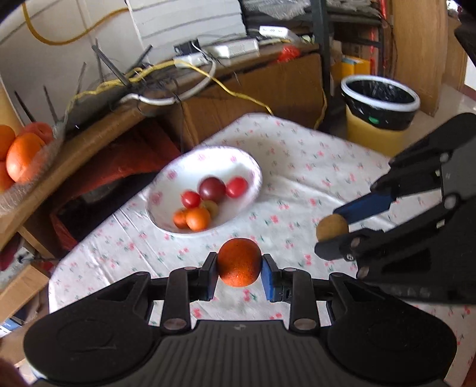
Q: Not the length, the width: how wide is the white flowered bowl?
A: Roughly 17.4 cm
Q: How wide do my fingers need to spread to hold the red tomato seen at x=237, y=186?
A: Roughly 3.3 cm
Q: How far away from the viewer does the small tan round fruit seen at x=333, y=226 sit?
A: Roughly 15.7 cm
